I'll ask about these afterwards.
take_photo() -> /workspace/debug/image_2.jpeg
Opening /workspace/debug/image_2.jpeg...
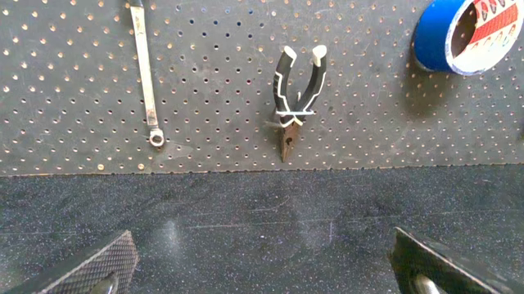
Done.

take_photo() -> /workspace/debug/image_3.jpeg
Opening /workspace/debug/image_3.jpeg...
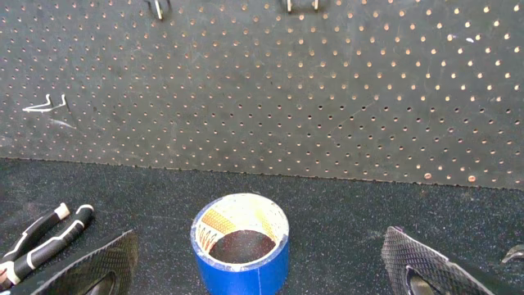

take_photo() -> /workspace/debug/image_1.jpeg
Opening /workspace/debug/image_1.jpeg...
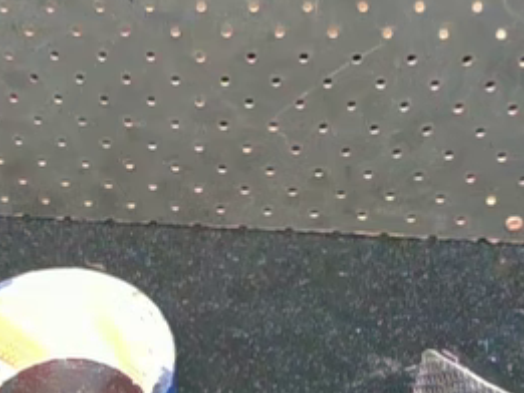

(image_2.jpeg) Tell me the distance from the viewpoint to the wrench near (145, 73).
Approximately 302 mm.
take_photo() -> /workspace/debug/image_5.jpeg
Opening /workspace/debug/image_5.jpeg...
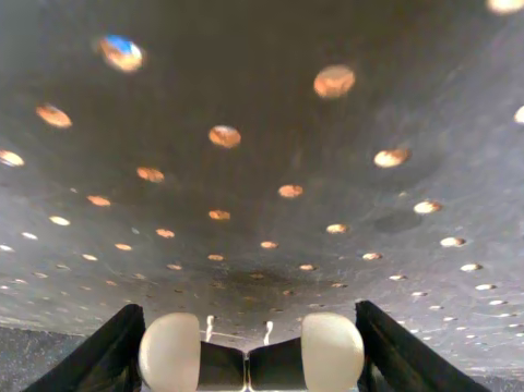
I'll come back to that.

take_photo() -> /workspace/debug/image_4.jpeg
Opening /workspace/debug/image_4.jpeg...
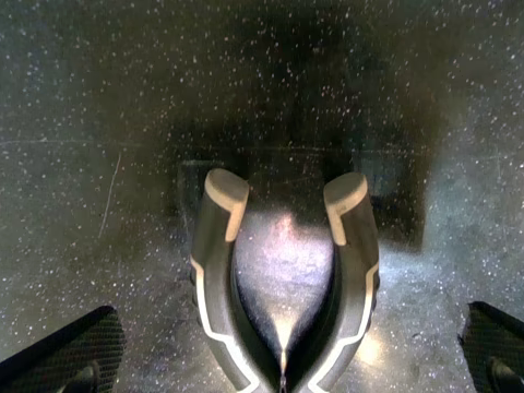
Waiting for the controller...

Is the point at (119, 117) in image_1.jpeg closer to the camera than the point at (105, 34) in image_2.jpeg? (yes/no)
No.
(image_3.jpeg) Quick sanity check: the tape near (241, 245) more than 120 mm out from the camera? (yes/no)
Yes.
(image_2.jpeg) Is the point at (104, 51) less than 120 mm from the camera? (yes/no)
No.
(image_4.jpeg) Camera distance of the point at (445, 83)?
Approximately 92 mm.
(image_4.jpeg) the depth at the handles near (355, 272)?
Approximately 99 mm.
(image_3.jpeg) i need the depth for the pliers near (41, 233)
Approximately 310 mm.
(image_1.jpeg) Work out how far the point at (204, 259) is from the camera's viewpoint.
Approximately 364 mm.
